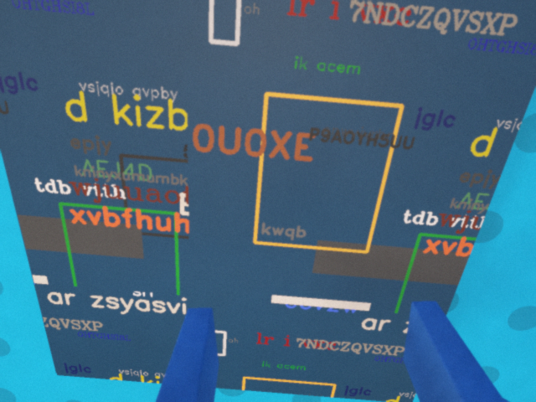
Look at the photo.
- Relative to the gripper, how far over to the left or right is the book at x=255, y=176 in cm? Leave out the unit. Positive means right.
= -1.5
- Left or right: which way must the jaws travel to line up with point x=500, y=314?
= right
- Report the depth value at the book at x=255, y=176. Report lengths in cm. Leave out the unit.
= 12.8
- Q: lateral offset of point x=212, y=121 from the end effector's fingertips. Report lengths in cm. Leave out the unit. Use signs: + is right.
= -2.8
